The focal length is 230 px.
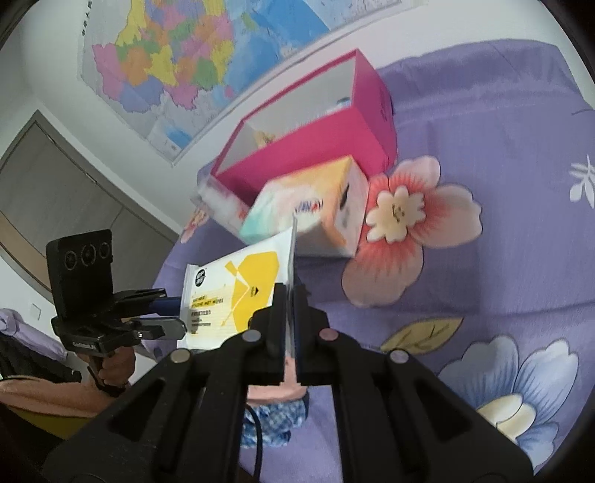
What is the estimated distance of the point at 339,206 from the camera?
0.187 m

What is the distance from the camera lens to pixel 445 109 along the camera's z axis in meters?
0.218

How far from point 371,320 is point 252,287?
0.306ft

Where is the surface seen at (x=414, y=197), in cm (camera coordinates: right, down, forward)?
(11.8, -3.3, 19.1)

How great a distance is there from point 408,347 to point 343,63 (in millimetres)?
362

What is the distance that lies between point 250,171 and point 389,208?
18.9 cm

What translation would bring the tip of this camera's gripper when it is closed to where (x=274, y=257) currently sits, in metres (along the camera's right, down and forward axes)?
(-0.010, -0.022, 0.007)

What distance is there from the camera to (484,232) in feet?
0.412

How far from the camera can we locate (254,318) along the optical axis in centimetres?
8.9

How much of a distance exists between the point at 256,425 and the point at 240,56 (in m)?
0.548

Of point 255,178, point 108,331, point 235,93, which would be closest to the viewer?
point 108,331

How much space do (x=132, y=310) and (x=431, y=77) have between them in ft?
1.632

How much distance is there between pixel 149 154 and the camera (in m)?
0.814

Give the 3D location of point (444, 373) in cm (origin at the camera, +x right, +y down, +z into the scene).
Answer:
(9.7, 8.7, 9.7)

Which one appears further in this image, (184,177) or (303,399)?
(184,177)

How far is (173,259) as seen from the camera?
54.7 centimetres

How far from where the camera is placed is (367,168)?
23.6 centimetres

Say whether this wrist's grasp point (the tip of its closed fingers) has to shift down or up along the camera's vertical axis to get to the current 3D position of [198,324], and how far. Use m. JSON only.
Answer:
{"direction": "down", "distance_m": 0.036}

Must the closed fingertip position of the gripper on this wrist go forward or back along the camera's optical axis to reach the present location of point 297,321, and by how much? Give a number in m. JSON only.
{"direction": "back", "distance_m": 0.043}

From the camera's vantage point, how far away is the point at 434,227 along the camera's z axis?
16.1cm

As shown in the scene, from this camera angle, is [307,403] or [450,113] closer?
[307,403]

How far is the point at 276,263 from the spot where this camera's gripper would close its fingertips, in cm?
2.1

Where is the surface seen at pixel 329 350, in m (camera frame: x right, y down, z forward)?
(0.014, 0.040, 0.070)

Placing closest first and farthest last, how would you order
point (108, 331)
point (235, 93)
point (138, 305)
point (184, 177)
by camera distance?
point (108, 331), point (138, 305), point (235, 93), point (184, 177)

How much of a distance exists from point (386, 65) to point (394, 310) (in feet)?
1.196

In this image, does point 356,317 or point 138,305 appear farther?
point 138,305

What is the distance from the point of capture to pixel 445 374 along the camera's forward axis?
0.096 m
